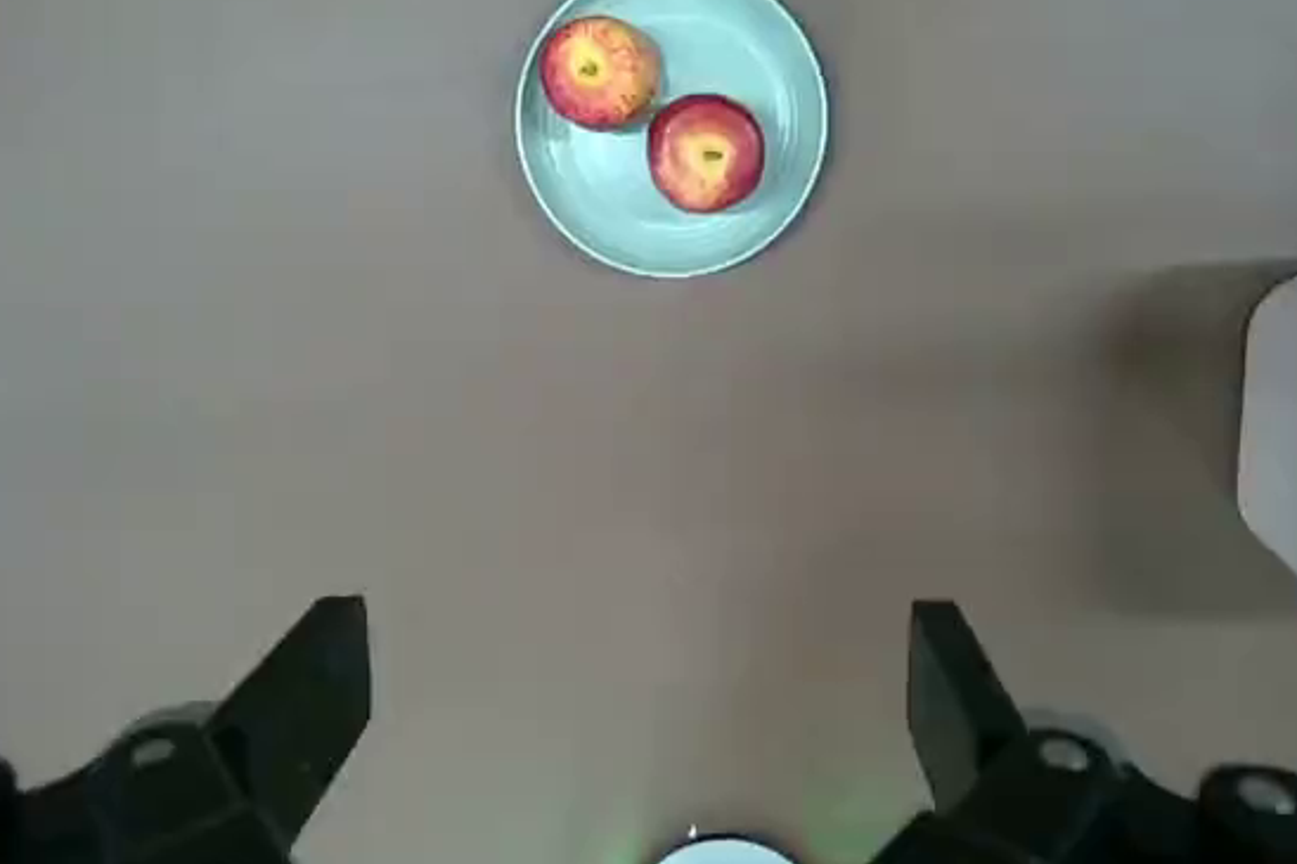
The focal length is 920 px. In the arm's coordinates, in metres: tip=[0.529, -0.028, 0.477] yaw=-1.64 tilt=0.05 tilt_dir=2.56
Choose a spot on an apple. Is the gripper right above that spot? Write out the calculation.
Apple: at (701, 138)
Where the gripper would land: (709, 272)
Gap right in the picture ≈ -0.002 m
Gap up in the picture ≈ 0.088 m
Picture right, in the arm's axes = (cos(yaw), sin(yaw)) = (cos(-1.64), sin(-1.64)) = (-0.069, -0.998)
Picture up, in the arm's axes = (-sin(yaw), cos(yaw)) = (0.998, -0.069)
Move = gap right * picture right + gap up * picture up = -0.002 * (-0.069, -0.998) + 0.088 * (0.998, -0.069) = (0.088, -0.004) m
New position = tip + move = (0.529, -0.028) + (0.088, -0.004) = (0.617, -0.032) m
Distance to move = sqrt(0.088^2 + (-0.004)^2) = 0.088 m
Lined up (within 0.02 m)? 0.088 >= 0.02, so no
